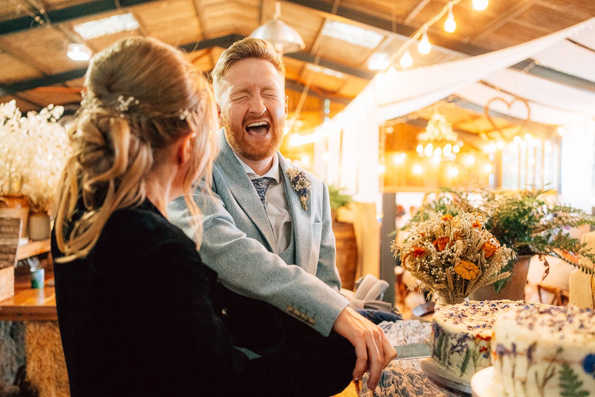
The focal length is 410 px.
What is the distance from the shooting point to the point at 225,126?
1.40 meters

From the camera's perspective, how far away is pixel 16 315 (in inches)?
82.7

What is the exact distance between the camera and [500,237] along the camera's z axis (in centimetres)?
164

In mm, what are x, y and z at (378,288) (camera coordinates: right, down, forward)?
(527, 584, 2663)

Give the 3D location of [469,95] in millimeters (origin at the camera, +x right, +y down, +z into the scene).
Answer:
(2918, -1752, 6982)

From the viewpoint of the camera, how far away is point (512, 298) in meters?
1.55

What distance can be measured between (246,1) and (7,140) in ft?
17.7

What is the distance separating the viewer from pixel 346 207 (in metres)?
4.85

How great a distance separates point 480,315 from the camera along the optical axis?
0.95 metres

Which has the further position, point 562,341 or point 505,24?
point 505,24

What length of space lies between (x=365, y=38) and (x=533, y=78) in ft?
8.83

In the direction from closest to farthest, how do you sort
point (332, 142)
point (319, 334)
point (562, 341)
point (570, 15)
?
1. point (562, 341)
2. point (319, 334)
3. point (570, 15)
4. point (332, 142)

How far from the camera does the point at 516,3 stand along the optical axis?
4.03 meters

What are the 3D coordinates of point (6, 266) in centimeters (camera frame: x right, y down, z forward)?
(-154, 36, 217)

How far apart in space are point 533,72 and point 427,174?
8292 mm

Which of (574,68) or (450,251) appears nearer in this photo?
(450,251)

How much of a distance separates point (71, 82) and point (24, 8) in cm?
310

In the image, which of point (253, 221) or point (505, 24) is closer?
point (253, 221)

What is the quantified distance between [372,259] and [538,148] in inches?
354

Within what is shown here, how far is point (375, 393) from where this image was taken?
104 centimetres

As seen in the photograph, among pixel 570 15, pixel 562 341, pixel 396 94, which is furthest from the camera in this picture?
pixel 396 94

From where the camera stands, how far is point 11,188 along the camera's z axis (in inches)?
96.9

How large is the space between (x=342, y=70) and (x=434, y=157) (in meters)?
5.80
